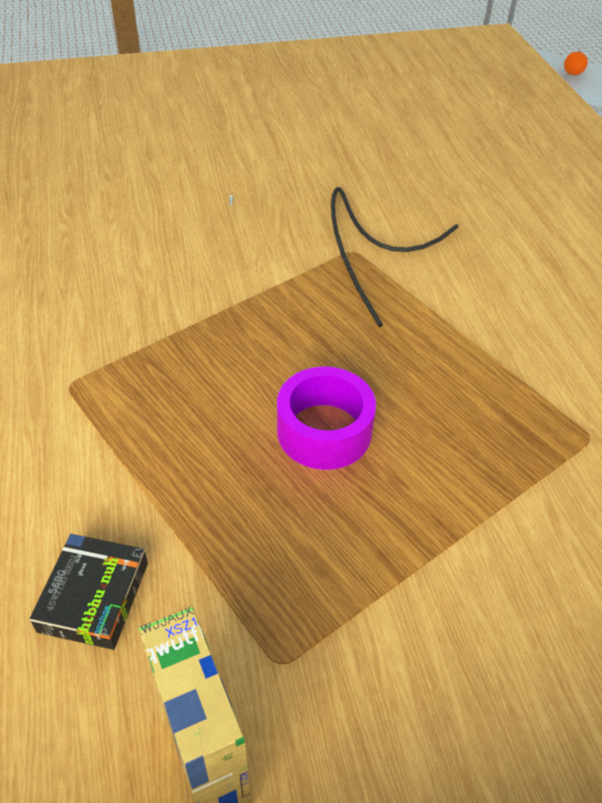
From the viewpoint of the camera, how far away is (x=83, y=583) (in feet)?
2.199

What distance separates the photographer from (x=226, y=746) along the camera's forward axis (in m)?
0.459

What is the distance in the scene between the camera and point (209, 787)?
502 mm

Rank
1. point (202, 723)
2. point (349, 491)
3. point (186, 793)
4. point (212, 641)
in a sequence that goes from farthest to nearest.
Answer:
point (349, 491), point (212, 641), point (186, 793), point (202, 723)

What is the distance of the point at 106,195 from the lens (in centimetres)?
111.2

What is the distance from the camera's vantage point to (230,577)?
0.706 meters

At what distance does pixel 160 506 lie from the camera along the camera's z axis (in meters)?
0.756

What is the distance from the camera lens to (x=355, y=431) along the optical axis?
30.04 inches

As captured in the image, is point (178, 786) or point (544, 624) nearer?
point (178, 786)

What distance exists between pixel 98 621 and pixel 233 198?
671 mm

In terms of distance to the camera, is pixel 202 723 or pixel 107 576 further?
pixel 107 576

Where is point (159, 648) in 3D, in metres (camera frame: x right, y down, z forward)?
(-0.092, 0.160, 0.497)

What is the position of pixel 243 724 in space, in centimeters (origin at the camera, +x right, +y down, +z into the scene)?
(-4.7, 26.2, 62.2)

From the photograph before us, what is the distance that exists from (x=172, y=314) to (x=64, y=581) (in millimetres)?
387

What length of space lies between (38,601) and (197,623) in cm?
21.8

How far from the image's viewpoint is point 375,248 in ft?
3.423

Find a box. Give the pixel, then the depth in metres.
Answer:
(90,591), 0.665 metres

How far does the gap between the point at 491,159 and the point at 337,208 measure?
0.285 m
